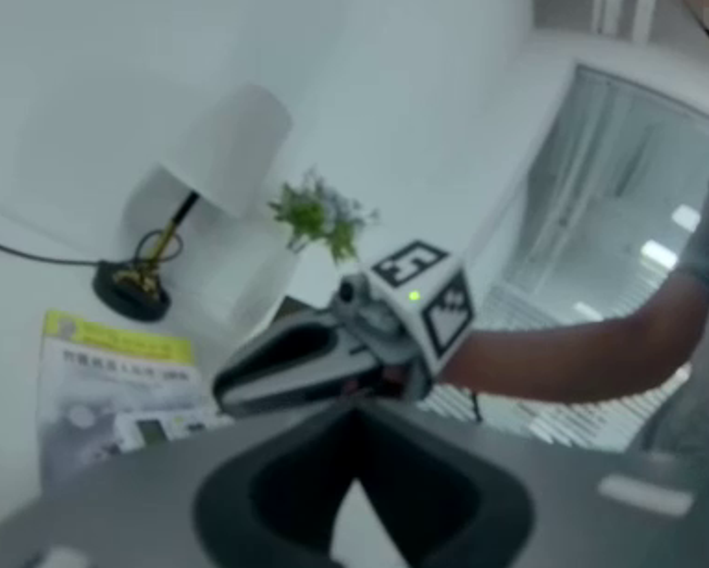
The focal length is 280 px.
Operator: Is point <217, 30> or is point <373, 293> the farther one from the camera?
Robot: Point <217, 30> sits farther back.
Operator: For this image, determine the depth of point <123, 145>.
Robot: I'd say 33.2 centimetres.
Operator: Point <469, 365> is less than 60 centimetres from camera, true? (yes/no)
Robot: yes
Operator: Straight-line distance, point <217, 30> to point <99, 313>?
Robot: Roughly 47.2 centimetres.
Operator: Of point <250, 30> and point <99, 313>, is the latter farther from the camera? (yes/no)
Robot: no
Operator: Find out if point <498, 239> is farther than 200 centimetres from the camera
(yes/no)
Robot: no
